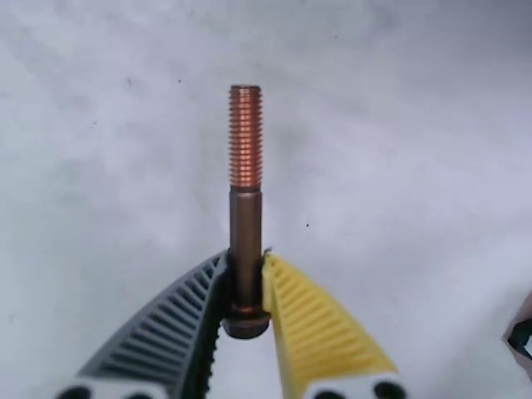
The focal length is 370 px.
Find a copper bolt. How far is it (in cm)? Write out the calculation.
Position in the image: (245, 199)
Opposite edges: (246, 338), (252, 86)
Span in the image = sqrt((252 - 246)^2 + (338 - 86)^2) = 252 px
Real span ≈ 7.7 cm
Distance = focal length * real span / span in the image = 370 * 7.7 / 252 = 11.3 cm
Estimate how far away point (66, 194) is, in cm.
16.0
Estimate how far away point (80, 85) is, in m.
0.14
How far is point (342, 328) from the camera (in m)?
0.09
